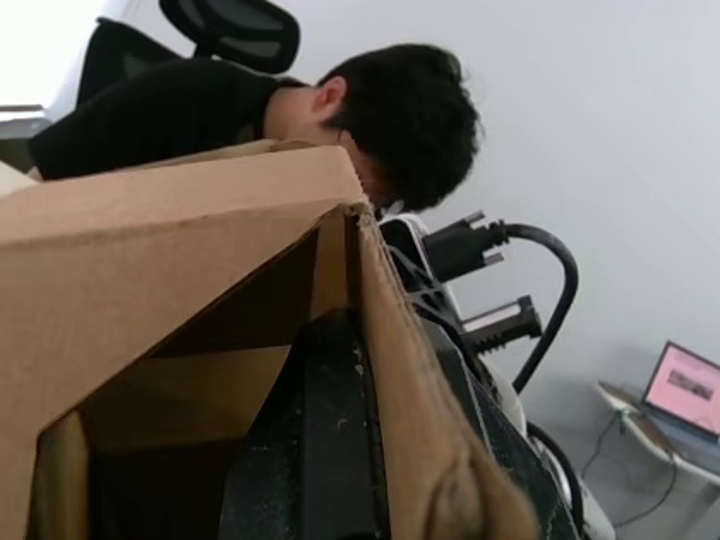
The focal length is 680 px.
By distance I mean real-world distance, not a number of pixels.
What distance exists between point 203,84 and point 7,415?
3.213 ft

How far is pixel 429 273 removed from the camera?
10.04 inches

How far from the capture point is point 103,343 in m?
0.067

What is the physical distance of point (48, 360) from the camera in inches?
2.60

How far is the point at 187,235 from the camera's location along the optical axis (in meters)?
0.072

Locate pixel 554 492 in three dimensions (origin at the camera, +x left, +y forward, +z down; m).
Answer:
(-0.020, 0.070, 0.023)

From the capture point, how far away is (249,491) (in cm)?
6.1

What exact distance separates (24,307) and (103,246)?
0.011 metres

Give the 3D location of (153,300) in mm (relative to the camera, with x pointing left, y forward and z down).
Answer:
(21, 69, 3)

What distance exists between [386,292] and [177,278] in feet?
0.072

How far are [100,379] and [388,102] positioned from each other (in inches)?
34.38

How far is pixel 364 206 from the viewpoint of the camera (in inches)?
3.06

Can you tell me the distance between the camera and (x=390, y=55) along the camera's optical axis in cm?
91.3

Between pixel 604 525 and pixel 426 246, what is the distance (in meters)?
0.181

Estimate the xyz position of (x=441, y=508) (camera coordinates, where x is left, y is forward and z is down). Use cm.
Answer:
(-0.7, 5.8, 2.0)

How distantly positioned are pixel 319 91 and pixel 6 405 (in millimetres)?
906

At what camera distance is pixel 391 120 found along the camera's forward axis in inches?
35.56

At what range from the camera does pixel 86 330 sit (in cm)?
6.7
